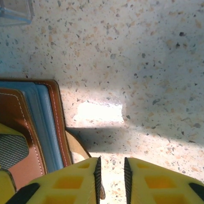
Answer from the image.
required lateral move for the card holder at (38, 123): Left.
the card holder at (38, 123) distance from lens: 11.6 centimeters.
